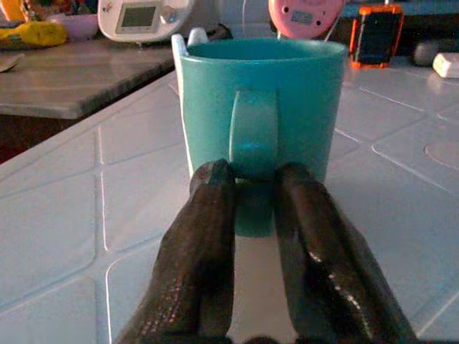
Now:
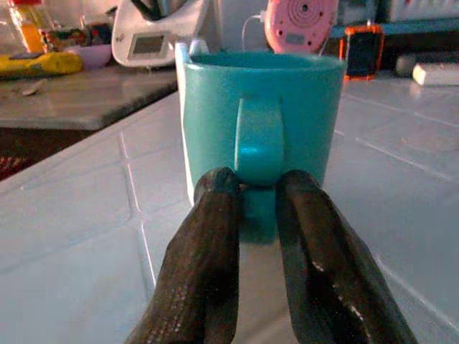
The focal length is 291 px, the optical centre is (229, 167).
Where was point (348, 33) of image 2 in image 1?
[363, 13]
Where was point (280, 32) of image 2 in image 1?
[286, 9]
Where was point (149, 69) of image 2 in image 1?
[139, 45]
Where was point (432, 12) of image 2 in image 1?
out of view
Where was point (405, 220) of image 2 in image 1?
[447, 278]
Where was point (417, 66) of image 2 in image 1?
[439, 55]
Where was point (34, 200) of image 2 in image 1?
out of view
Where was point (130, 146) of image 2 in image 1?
[109, 146]
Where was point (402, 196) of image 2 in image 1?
[438, 238]
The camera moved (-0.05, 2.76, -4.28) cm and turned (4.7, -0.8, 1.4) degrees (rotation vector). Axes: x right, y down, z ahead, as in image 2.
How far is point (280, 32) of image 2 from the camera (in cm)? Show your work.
In image 1: (286, 9)
Lens distortion: small
Corrected for the turn = (286, 9) rotated by (-4.7, 0.8, -1.4) degrees = (284, 37)
Shift in y = 37 - 32 = 5 px, too small to triangulate
Depth by eye ~ 51.9 cm
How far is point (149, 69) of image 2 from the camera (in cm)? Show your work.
In image 1: (139, 45)
Lens distortion: small
Corrected for the turn = (139, 45) rotated by (-4.7, 0.8, -1.4) degrees = (143, 75)
Shift in x = 143 - 149 = -6 px, too small to triangulate
Depth by eye ~ 77.4 cm
